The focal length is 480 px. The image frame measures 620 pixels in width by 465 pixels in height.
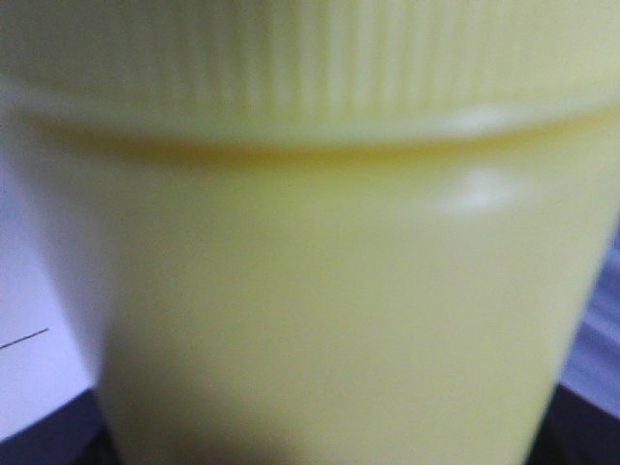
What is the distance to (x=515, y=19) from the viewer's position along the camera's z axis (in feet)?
0.803

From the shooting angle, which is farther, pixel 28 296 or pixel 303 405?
pixel 28 296

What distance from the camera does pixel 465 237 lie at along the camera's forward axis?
176 mm

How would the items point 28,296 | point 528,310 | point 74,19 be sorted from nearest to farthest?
point 74,19, point 528,310, point 28,296

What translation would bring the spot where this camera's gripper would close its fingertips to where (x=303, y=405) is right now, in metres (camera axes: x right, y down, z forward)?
(-0.004, -0.002, -0.039)

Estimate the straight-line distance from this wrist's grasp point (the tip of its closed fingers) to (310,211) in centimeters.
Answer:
4.1

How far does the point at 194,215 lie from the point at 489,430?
65 millimetres

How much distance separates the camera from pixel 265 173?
0.156m

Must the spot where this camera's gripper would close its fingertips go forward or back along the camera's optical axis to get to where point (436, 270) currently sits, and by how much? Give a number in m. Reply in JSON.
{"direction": "forward", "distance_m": 0.021}

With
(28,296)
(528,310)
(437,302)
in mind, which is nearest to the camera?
(437,302)

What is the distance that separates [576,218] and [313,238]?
260mm

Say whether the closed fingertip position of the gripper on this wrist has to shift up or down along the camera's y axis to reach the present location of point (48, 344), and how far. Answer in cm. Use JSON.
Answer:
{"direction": "down", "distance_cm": 4.4}

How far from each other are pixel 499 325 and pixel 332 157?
0.297 ft

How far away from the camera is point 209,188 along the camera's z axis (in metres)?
0.129

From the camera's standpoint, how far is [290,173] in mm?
159

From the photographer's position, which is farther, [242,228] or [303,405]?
[242,228]

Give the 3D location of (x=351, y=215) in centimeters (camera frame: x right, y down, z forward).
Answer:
(1.3, -0.2, 14.4)

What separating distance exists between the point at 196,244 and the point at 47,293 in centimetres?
22.1

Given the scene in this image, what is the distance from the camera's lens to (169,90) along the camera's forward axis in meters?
0.166

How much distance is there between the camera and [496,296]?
111 millimetres

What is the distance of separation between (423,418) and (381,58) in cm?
15.8

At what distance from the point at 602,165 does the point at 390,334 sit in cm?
29.5

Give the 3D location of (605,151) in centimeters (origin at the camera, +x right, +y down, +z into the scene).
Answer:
(19.2, -4.5, 31.0)

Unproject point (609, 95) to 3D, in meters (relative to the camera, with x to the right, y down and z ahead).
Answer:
(0.167, -0.069, 0.265)

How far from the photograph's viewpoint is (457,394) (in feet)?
0.261

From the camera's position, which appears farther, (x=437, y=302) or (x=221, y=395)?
(x=437, y=302)

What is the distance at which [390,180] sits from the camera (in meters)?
0.177
